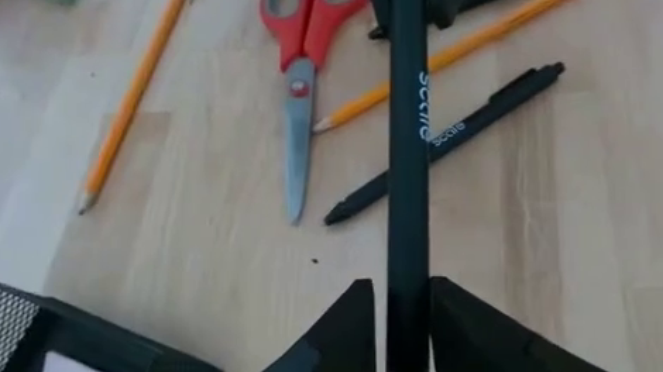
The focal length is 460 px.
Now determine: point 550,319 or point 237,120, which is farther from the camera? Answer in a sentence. Looking at point 550,319 and point 237,120, the one further back is point 237,120.
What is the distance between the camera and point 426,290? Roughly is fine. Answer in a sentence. The camera's distance to point 426,290 comes out to 10 cm.
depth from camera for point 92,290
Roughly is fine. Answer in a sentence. The camera is separated from point 92,290 by 24 cm.
